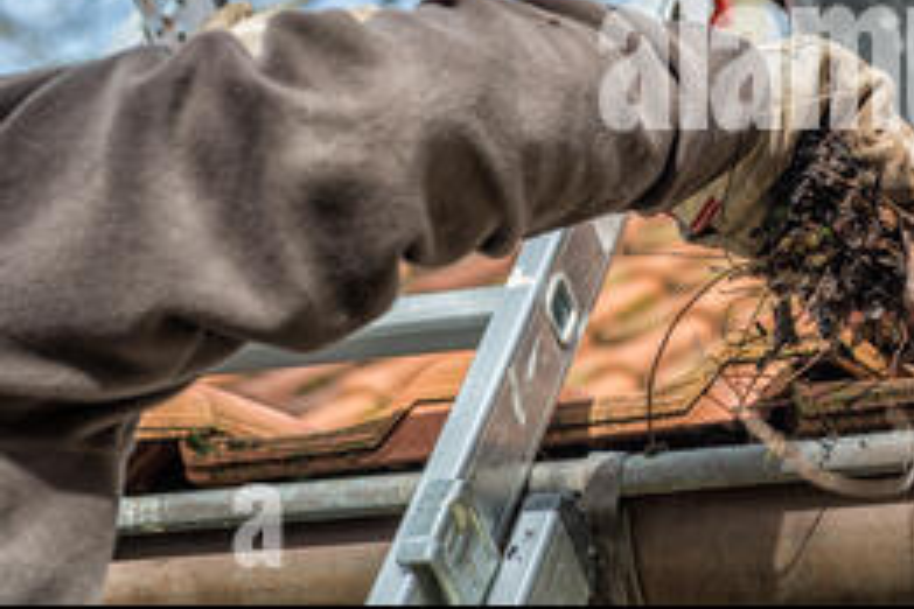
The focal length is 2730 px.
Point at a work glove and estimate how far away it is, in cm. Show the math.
Pixel: (789, 117)
Edge pixels: (677, 218), (894, 96)
Span in pixels = √((894 − 677)² + (218 − 96)²) = 249 px
Real span ≈ 13.4 cm
Depth = focal length × real span / span in pixels = 2730 × 13.4 / 249 = 146.9 cm
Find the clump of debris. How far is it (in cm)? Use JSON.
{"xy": [866, 257], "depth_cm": 148.5}
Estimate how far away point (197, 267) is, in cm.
114.4
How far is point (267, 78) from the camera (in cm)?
117.4
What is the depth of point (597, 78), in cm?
127.9
